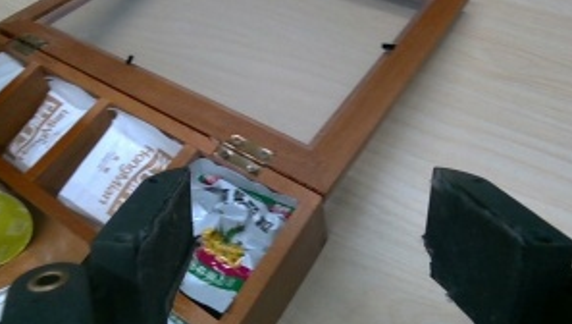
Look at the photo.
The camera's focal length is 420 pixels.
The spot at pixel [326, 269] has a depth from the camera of 8.3 in.
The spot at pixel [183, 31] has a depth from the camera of 12.4 in.
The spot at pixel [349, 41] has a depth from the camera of 11.3 in.
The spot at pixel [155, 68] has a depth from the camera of 11.8 in.
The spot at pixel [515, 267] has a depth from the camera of 2.5 in.
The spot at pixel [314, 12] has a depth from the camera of 12.1 in.
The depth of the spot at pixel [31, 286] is 2.5 in.
